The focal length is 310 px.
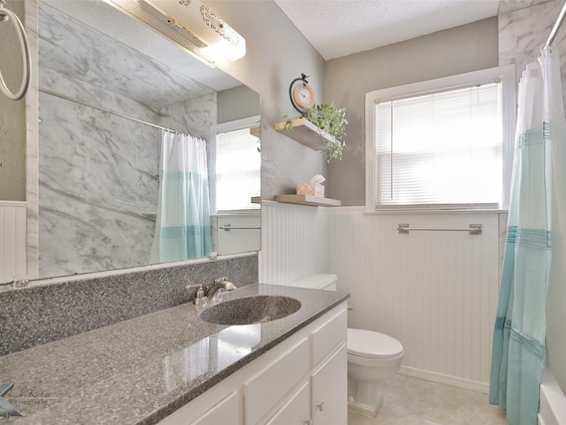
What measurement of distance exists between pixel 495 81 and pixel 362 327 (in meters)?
2.06

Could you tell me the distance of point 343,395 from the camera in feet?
4.94

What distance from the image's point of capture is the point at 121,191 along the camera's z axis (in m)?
1.10

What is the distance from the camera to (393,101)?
2.39 meters

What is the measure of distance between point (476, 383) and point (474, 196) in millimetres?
1303

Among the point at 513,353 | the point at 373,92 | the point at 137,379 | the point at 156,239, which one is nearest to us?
the point at 137,379

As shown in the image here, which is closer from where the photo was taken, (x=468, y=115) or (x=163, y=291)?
(x=163, y=291)

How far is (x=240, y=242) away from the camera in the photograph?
165 centimetres

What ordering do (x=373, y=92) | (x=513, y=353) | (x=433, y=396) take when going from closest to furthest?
1. (x=513, y=353)
2. (x=433, y=396)
3. (x=373, y=92)

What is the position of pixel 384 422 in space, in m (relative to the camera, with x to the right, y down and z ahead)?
(0.61, 1.25, 1.80)

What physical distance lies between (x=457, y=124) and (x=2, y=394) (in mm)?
2586

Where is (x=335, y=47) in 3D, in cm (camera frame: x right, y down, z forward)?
(43, -135, 247)

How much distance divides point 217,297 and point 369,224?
4.87 ft

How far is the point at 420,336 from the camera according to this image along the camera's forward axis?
226cm

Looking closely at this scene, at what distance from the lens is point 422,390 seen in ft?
6.90

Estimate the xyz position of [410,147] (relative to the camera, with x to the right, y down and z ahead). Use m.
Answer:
(0.99, -0.50, 2.33)

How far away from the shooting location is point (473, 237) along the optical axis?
209cm

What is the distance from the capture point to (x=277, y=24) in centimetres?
201

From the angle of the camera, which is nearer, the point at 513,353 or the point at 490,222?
the point at 513,353

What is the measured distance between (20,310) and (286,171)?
153 centimetres

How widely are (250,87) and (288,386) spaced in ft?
4.91

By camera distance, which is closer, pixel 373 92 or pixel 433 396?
pixel 433 396

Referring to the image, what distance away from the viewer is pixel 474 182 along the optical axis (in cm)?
211
